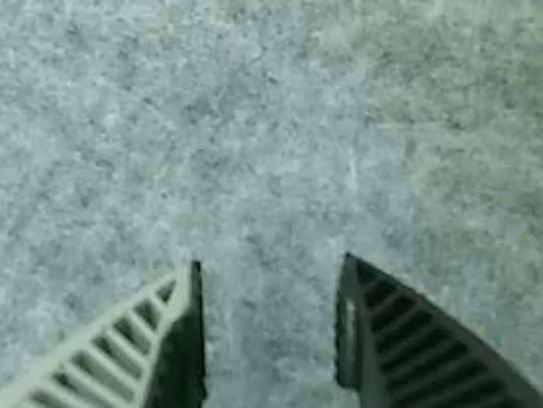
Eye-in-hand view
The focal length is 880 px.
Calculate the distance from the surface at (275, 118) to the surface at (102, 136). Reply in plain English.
That's roughly 32 millimeters.
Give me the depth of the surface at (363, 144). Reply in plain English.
Roughly 165 millimeters.
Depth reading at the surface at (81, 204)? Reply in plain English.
I'd say 157 millimeters.
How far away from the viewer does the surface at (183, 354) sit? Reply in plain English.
About 114 millimeters.
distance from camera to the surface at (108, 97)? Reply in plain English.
Close to 161 millimeters.
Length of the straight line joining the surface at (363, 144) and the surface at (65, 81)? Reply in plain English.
About 56 millimeters, straight-line.
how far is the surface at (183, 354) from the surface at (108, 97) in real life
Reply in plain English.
My estimate is 63 millimeters.
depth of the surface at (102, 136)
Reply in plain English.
I'd say 160 millimeters.
